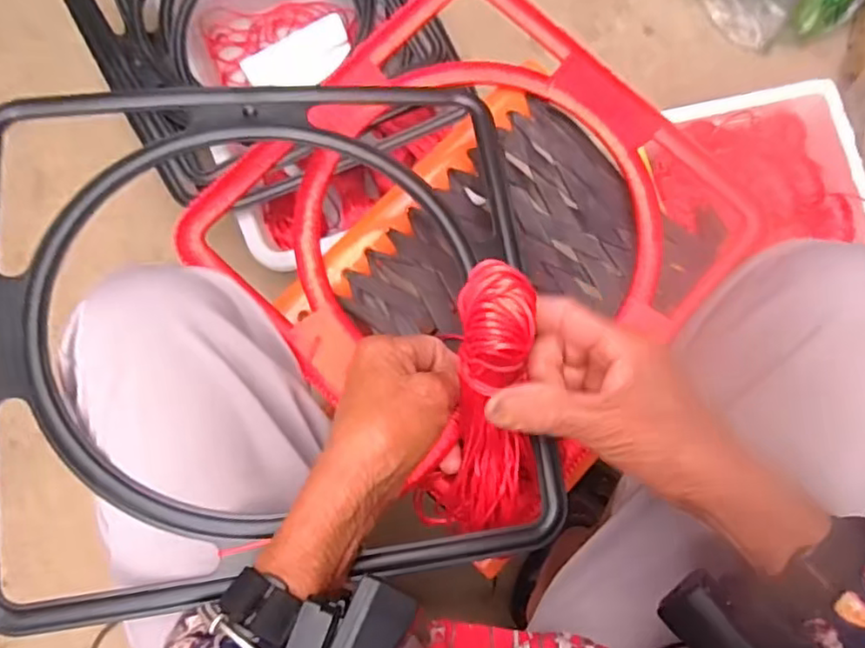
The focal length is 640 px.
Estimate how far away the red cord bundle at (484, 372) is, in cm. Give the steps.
Endpoints: (521, 273), (453, 529)
Real size ≈ 14.5 cm
Apparent size = sqrt((521 - 453)^2 + (529 - 273)^2) = 265 px
Depth = focal length * real size / apparent size = 640 * 14.5 / 265 = 35.0 cm
